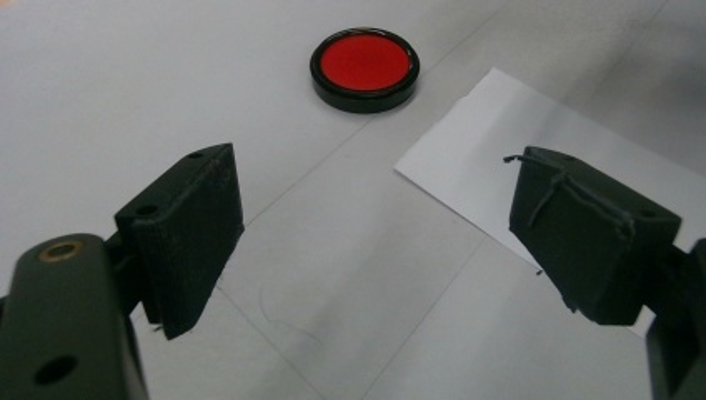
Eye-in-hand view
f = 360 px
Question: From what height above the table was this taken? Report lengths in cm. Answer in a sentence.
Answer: The lens's height over the table is 15.9 cm.

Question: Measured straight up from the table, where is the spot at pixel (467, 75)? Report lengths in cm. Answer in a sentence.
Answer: The spot at pixel (467, 75) is 0.0 cm above the table.

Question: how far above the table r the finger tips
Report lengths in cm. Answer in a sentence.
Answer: The tool tip's height over the table is 7.0 cm.

